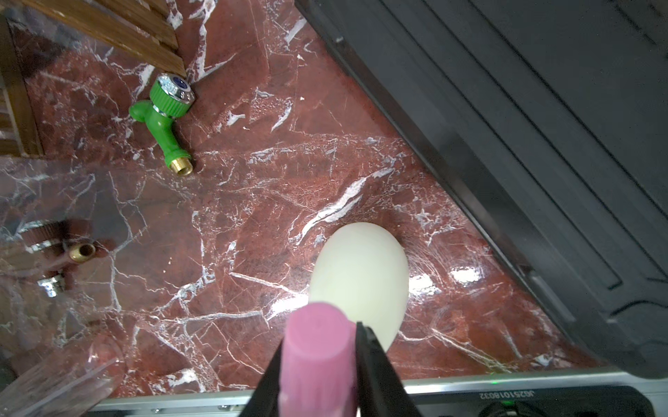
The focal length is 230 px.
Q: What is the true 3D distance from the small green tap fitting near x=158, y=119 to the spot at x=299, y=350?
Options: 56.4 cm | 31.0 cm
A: 31.0 cm
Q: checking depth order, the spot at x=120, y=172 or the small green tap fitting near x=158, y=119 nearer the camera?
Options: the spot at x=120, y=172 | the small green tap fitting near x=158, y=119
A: the small green tap fitting near x=158, y=119
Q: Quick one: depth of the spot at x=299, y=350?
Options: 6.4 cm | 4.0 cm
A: 6.4 cm
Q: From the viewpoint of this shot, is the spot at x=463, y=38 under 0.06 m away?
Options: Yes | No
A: No
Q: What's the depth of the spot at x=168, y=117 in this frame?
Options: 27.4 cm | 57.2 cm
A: 27.4 cm
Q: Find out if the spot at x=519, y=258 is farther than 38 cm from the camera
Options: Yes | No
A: No
